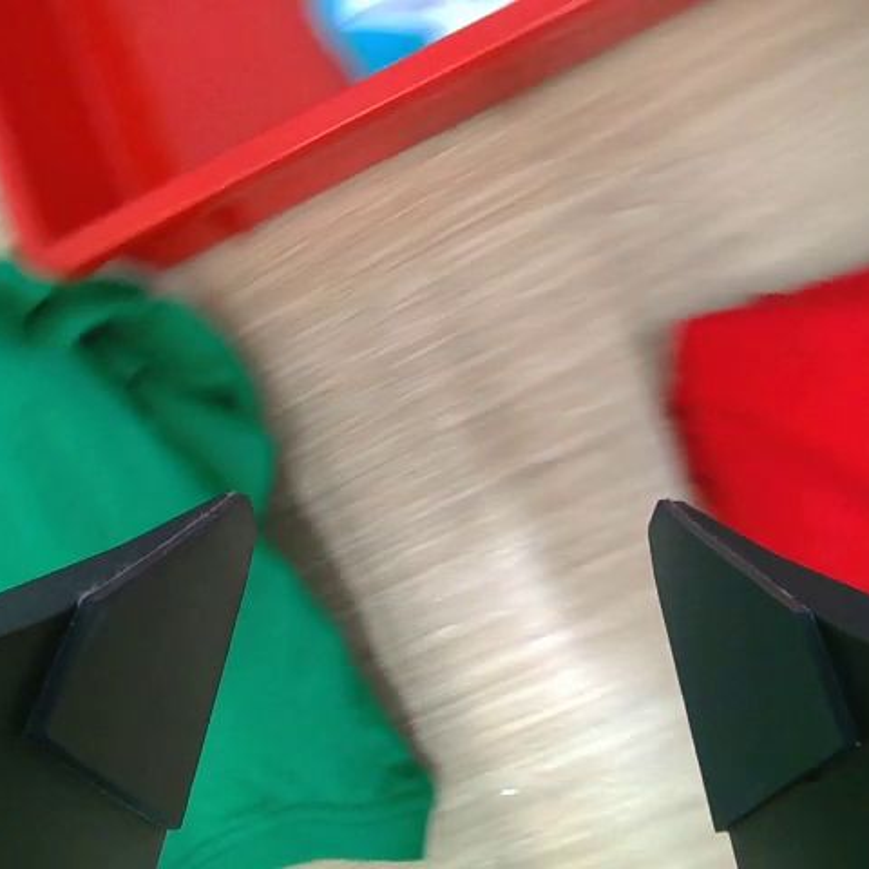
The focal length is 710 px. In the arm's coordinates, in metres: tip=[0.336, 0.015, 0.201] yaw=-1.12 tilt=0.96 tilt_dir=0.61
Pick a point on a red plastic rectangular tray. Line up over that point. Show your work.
Red plastic rectangular tray: at (149, 127)
Going straight down, the gripper lands at: (541, 498)
Gap right in the image ≈ -0.206 m
Gap up in the image ≈ 0.193 m
Image right, in the arm's axes = (cos(yaw), sin(yaw)) = (cos(-1.12), sin(-1.12)) = (0.436, -0.900)
Image up, in the arm's axes = (-sin(yaw), cos(yaw)) = (0.900, 0.436)
Move = gap right * image right + gap up * image up = -0.206 * (0.436, -0.900) + 0.193 * (0.900, 0.436) = (0.084, 0.270) m
Goal = tip + move = (0.336, 0.015) + (0.084, 0.270) = (0.420, 0.285) m
Length of the move = sqrt(0.084^2 + 0.270^2) = 0.283 m
Lined up before moving (within 0.02 m)? 0.283 >= 0.02, so no
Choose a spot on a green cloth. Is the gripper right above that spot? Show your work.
Green cloth: at (91, 411)
Going straight down, the gripper lands at: (541, 498)
Gap right in the image ≈ -0.169 m
Gap up in the image ≈ 0.034 m
Image right, in the arm's axes = (cos(yaw), sin(yaw)) = (cos(-1.12), sin(-1.12)) = (0.436, -0.900)
Image up, in the arm's axes = (-sin(yaw), cos(yaw)) = (0.900, 0.436)
Move = gap right * image right + gap up * image up = -0.169 * (0.436, -0.900) + 0.034 * (0.900, 0.436) = (-0.043, 0.167) m
Goal = tip + move = (0.336, 0.015) + (-0.043, 0.167) = (0.293, 0.182) m
Length of the move = sqrt((-0.043)^2 + 0.167^2) = 0.172 m
Lined up (within 0.02 m)? 0.172 >= 0.02, so no
